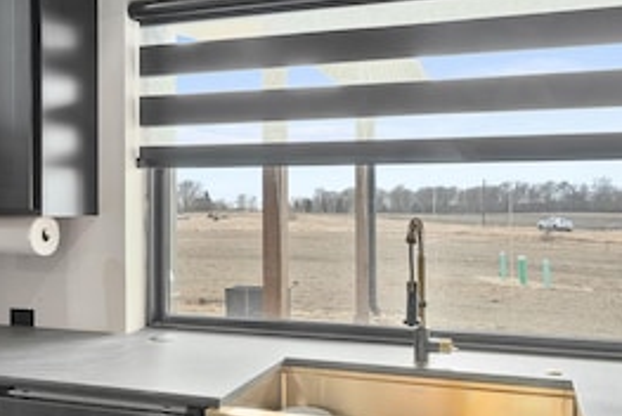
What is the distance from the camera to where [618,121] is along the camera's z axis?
2376 millimetres

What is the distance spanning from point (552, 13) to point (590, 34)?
14 centimetres

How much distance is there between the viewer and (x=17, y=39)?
254 cm

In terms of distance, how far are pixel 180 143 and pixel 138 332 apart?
77cm

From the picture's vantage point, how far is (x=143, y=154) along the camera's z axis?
9.45ft

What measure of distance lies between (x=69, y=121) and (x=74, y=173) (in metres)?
0.20

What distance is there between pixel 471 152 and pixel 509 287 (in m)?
0.50

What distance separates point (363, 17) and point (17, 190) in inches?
54.2

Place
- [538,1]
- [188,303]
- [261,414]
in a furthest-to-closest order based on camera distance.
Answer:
[188,303]
[538,1]
[261,414]

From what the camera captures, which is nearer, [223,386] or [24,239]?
[223,386]

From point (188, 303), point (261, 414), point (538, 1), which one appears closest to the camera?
point (261, 414)

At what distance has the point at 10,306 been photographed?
301cm

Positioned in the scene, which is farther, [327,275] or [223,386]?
[327,275]

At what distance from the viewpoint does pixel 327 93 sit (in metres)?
2.64

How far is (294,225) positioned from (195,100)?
620 mm

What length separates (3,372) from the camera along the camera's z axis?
216 cm

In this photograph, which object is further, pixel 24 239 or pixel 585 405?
pixel 24 239

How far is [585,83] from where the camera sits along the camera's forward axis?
7.83 feet

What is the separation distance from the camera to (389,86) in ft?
8.42

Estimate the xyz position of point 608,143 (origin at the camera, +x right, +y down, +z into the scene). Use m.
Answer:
(0.94, -0.20, 2.37)

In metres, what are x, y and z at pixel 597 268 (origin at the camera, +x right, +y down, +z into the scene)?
(0.96, 0.21, 2.52)

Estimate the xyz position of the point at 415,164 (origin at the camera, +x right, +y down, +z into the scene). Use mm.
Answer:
(361, -152, 2603)

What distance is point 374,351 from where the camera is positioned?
2.51m
